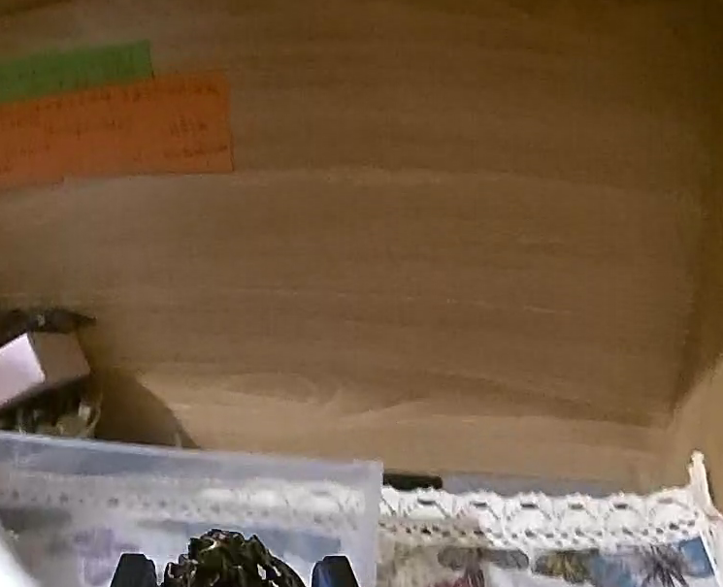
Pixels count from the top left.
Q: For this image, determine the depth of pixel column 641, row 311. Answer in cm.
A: 38.7
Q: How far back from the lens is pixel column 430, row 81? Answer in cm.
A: 35.3
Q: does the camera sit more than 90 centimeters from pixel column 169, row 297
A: no
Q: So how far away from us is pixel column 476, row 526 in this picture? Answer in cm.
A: 34.1
